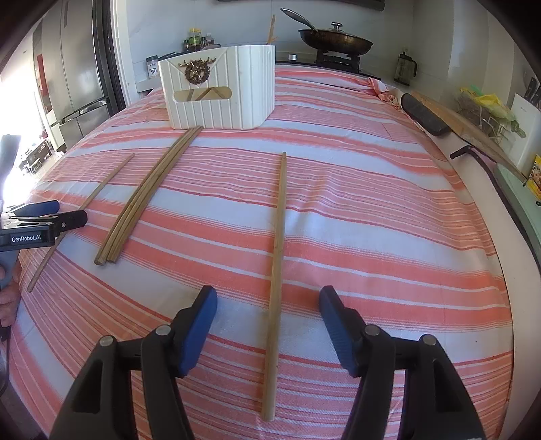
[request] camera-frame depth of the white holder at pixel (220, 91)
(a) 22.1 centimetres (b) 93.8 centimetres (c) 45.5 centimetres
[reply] (a)
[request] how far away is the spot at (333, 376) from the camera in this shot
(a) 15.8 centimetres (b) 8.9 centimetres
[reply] (b)
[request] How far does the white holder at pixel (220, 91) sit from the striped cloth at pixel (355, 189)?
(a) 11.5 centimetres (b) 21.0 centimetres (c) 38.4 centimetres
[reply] (b)
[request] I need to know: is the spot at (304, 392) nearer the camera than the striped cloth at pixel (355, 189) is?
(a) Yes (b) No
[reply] (a)
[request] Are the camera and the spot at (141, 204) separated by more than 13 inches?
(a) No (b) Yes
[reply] (a)
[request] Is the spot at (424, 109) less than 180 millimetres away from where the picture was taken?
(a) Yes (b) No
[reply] (b)
